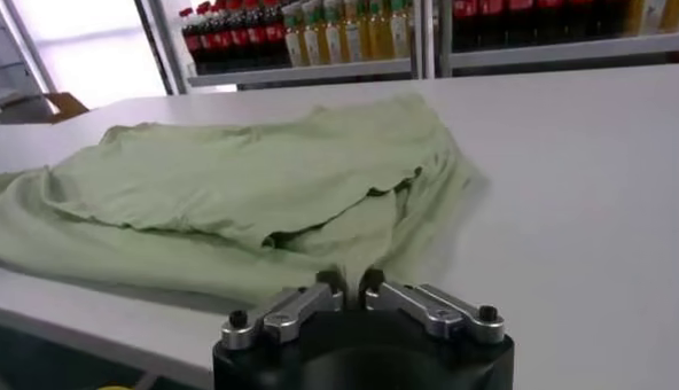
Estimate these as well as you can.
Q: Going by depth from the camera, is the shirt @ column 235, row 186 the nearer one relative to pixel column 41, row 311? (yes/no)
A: No
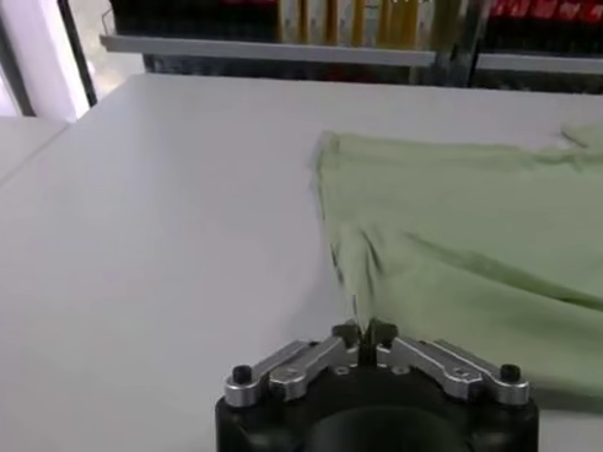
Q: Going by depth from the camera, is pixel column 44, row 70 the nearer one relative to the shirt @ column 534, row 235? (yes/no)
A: No
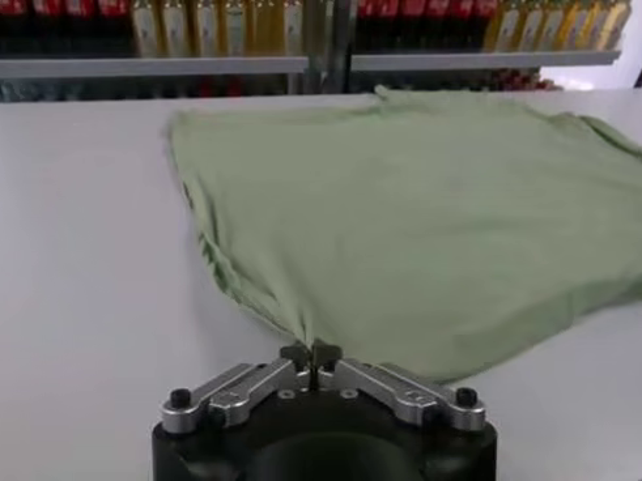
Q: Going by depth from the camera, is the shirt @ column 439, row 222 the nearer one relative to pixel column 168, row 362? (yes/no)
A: No
